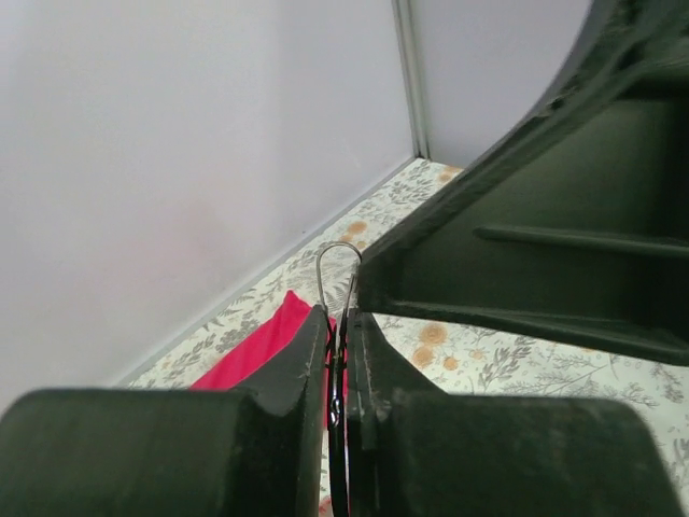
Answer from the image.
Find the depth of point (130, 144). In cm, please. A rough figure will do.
58 centimeters
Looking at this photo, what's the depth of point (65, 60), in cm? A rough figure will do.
50 centimeters
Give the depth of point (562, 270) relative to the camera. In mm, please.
99 millimeters
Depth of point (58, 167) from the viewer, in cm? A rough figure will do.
53 centimeters
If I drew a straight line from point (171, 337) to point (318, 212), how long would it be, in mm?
368 millimeters
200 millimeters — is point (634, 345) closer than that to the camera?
Yep
